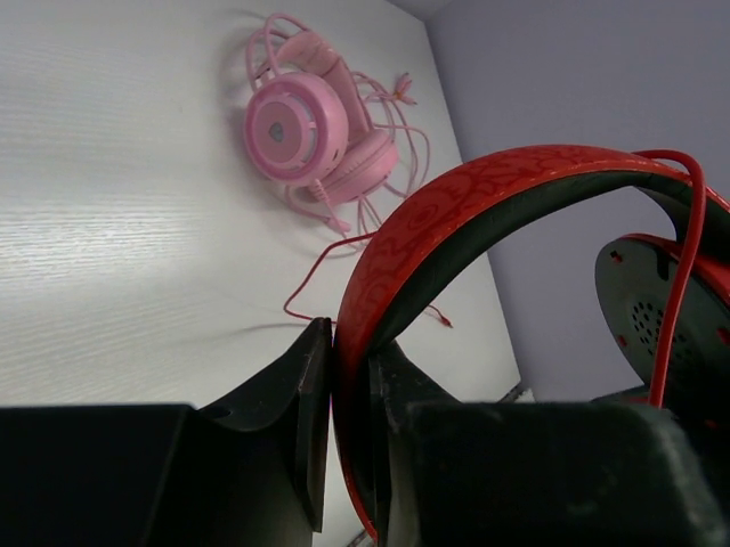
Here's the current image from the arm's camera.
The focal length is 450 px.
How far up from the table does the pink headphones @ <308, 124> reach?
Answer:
It stands 100 millimeters high.
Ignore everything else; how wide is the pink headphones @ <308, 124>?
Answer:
Just about 184 millimeters.
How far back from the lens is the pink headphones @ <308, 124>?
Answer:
Maybe 396 millimeters.
